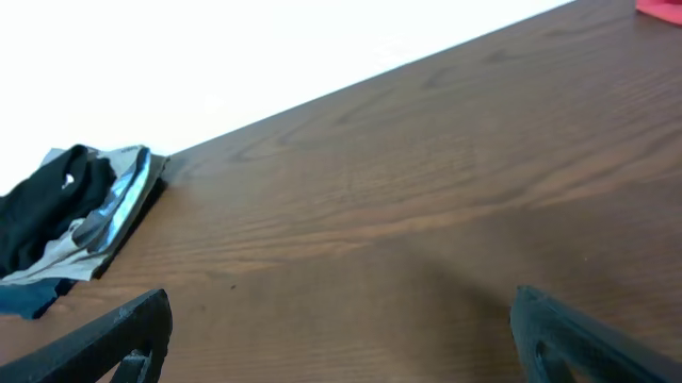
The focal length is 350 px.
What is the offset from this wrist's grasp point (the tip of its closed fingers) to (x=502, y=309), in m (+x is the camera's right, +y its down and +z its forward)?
(0.114, 0.047, 0.142)

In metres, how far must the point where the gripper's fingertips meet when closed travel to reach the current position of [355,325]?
0.195

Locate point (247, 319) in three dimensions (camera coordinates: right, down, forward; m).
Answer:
(-0.085, 0.122, 0.325)

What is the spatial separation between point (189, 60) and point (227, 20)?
0.333 feet

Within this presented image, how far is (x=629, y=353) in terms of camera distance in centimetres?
6.2

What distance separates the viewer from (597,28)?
0.405 m

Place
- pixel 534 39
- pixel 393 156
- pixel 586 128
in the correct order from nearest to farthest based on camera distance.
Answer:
pixel 586 128, pixel 393 156, pixel 534 39

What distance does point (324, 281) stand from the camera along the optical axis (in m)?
0.318

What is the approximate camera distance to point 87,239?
48.5 cm

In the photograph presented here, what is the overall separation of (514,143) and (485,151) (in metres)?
0.027

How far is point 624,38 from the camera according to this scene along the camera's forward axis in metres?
0.371

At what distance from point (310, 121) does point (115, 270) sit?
1.175 ft

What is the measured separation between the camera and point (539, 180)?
294 mm

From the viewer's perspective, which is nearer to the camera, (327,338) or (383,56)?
(327,338)

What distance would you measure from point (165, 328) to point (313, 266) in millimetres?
246

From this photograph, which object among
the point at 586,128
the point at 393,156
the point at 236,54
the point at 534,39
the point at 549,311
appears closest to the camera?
the point at 549,311

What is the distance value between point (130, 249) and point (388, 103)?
434 millimetres

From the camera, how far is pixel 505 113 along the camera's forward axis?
37.0 centimetres

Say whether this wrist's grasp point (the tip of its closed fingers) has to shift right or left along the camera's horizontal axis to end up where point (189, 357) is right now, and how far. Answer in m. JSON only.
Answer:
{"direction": "left", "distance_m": 0.140}

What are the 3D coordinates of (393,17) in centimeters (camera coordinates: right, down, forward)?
(8.0, -24.7, 49.3)

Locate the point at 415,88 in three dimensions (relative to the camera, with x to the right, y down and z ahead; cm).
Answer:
(10.8, -14.2, 48.3)

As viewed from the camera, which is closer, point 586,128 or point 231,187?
point 586,128

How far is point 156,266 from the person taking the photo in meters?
0.450

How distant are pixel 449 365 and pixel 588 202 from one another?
6.43 inches

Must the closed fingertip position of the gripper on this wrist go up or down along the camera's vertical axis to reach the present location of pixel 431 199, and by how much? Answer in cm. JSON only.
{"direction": "up", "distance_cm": 2.6}

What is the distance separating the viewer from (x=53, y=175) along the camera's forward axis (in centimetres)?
56.2
